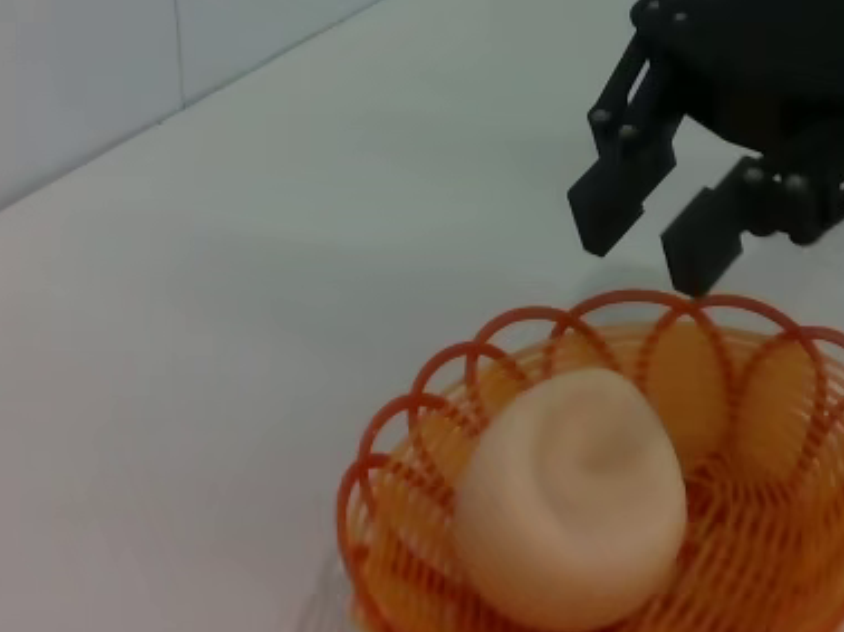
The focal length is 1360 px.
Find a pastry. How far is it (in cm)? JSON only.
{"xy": [570, 499], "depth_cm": 33.4}
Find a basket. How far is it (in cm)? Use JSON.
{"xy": [784, 577], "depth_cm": 36.0}
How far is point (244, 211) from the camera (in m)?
0.578
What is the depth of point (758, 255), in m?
0.553
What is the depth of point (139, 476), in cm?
41.1
